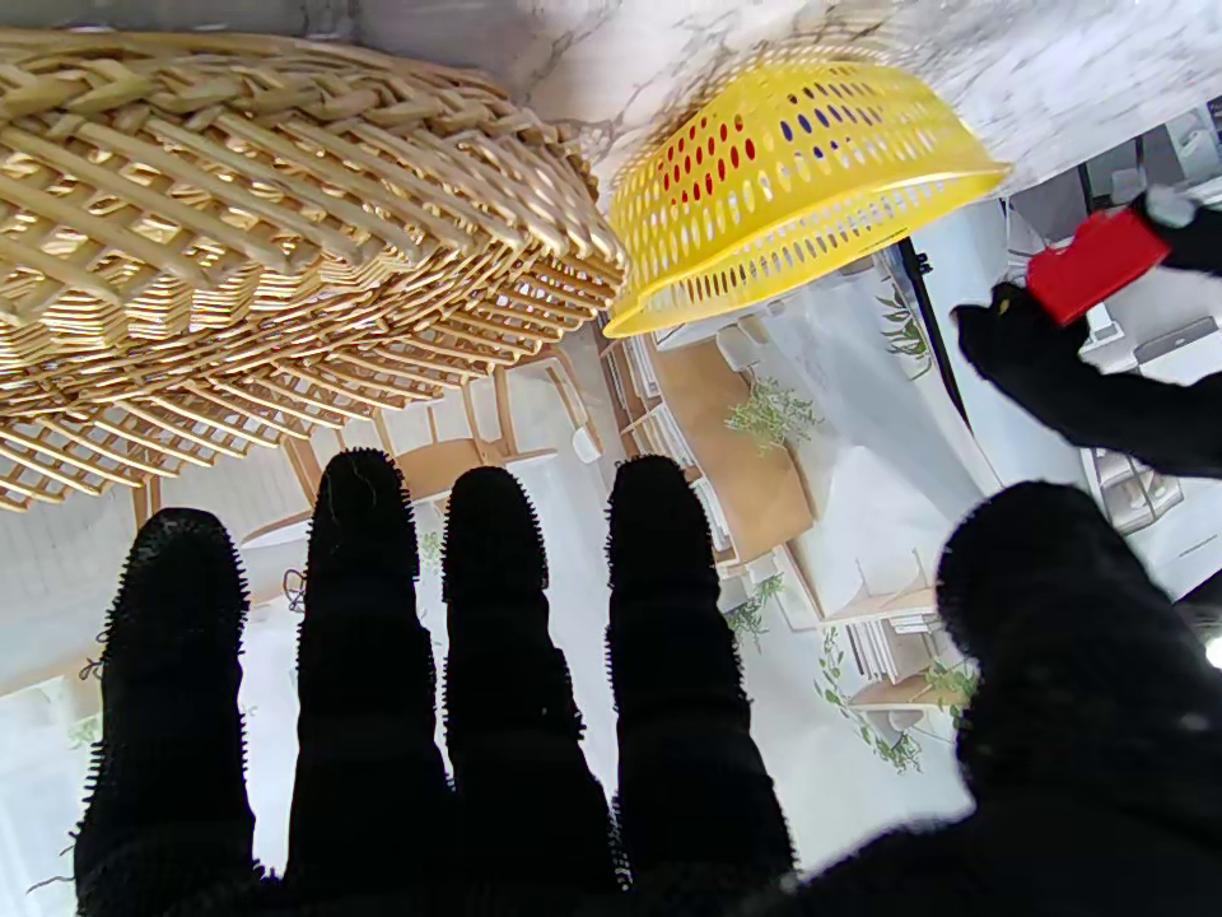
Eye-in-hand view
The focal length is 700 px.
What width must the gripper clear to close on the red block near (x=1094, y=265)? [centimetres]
2.4 centimetres
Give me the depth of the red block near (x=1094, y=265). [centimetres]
23.0 centimetres
